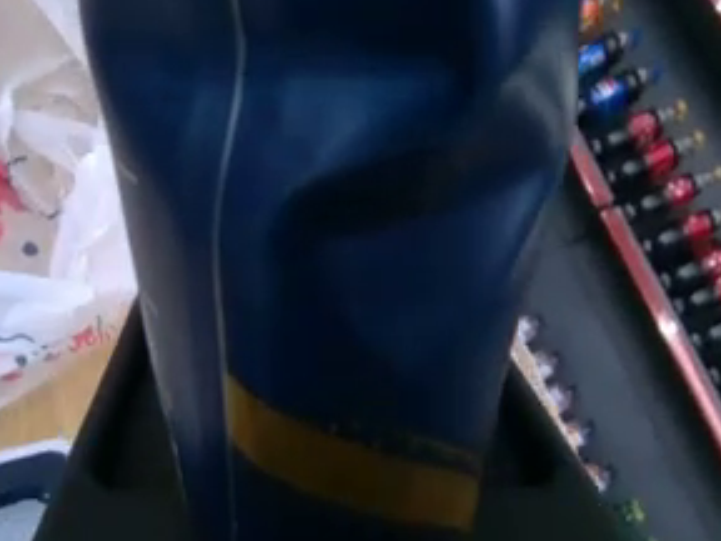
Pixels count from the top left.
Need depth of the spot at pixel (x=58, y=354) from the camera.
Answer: 30.6 centimeters
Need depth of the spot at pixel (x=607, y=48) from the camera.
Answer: 198.8 centimeters
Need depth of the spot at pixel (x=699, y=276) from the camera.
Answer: 187.5 centimeters
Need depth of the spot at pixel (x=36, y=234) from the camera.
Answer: 38.1 centimeters
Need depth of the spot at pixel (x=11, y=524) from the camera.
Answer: 19.8 centimeters
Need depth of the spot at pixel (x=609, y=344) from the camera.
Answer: 193.6 centimeters
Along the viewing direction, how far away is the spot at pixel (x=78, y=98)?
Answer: 43.6 centimeters
